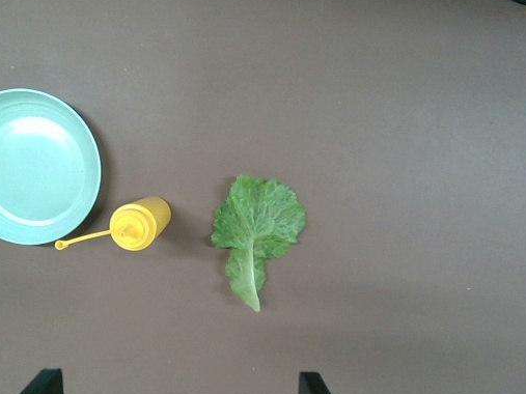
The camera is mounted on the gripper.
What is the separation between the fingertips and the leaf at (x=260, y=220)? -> Right now, the leaf at (x=260, y=220) is 37.2 cm from the gripper tips.
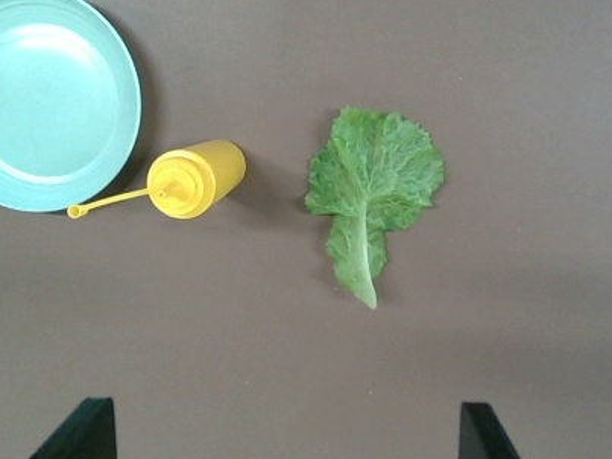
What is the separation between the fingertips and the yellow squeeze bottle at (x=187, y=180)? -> Right now, the yellow squeeze bottle at (x=187, y=180) is 25.0 cm from the gripper tips.
